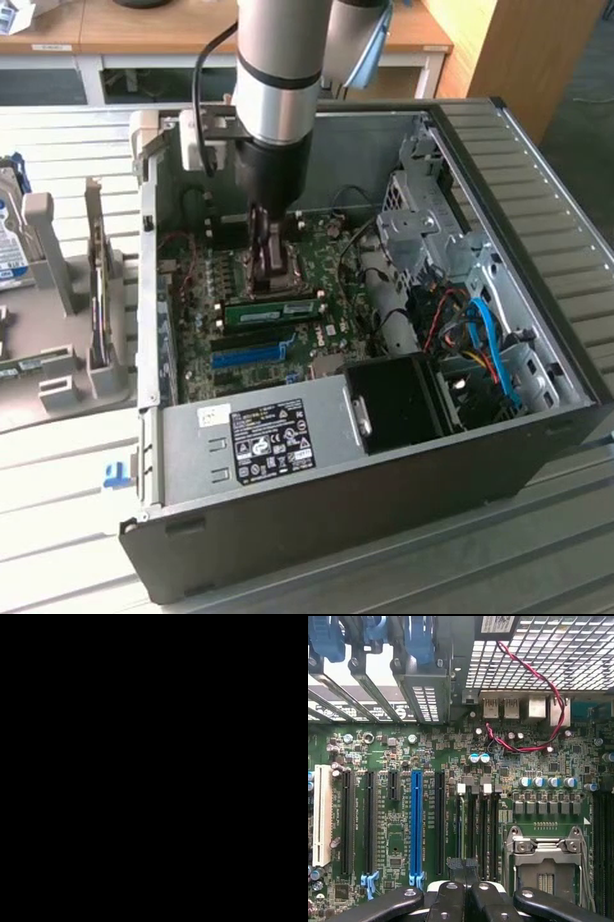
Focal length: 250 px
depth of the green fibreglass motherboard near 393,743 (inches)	8.8
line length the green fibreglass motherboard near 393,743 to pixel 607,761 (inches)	7.7
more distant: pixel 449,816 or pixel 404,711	pixel 449,816
